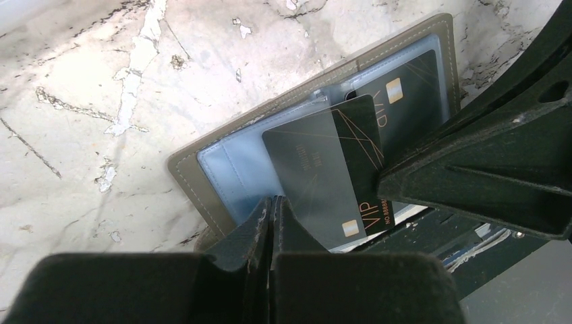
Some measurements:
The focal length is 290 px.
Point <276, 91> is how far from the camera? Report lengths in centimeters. 13.8
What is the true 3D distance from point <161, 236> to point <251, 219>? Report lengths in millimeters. 64
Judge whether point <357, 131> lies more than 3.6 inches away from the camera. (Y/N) Y
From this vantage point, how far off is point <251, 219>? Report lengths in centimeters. 10.8
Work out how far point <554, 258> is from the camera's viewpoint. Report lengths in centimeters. 31.4
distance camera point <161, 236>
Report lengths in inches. 5.7
